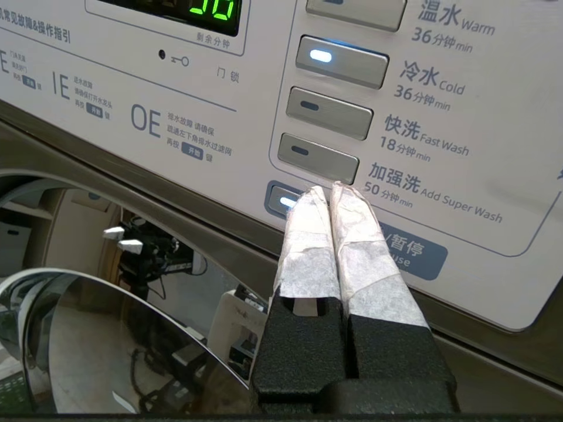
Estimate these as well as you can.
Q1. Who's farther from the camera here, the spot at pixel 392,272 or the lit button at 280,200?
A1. the lit button at 280,200

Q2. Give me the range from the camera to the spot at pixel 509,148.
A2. 104 mm

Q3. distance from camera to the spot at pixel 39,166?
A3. 216 mm

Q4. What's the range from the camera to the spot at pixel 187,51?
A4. 140 mm

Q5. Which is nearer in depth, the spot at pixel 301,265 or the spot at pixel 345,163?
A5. the spot at pixel 301,265

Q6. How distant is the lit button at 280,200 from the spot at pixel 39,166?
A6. 155 mm

